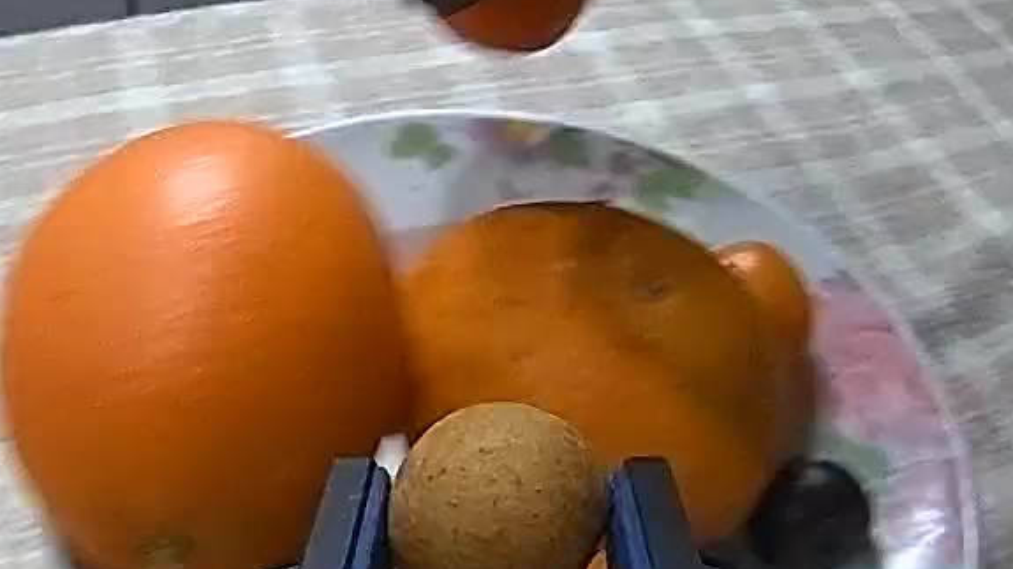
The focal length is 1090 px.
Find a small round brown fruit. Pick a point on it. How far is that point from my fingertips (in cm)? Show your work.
Where the fingertips would meet: pixel (497, 492), depth ≈ 13.1 cm
Small round brown fruit: pixel (497, 492), depth ≈ 12.0 cm
Ahead = object depth − fingertip depth = 12.0 − 13.1 = -1.1 cm
Right of the fingertips ≈ 0.0 cm
Down from the fingertips ≈ -0.3 cm
Total distance = √(ahead² + right² + down²) = √((-1.1)² + 0.0² + (-0.3)²) = 1.1 cm
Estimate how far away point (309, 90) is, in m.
0.311
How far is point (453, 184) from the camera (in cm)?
25.1
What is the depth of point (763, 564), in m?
0.190
